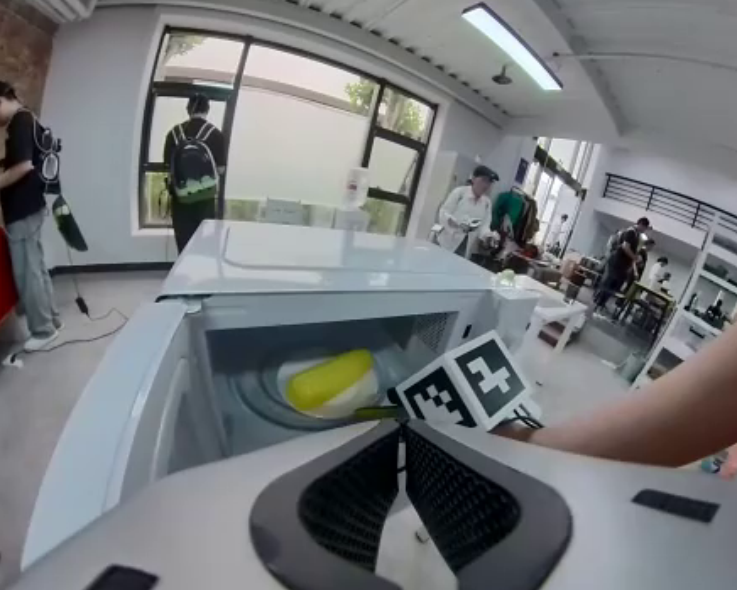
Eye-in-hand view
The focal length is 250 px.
Is it the corn or the spot at pixel x=296, y=369 that's farther from the camera? -> The spot at pixel x=296, y=369.
Could you estimate how far the spot at pixel x=328, y=220 is from the camera? Spell it out. -> Three hundred forty-nine centimetres.
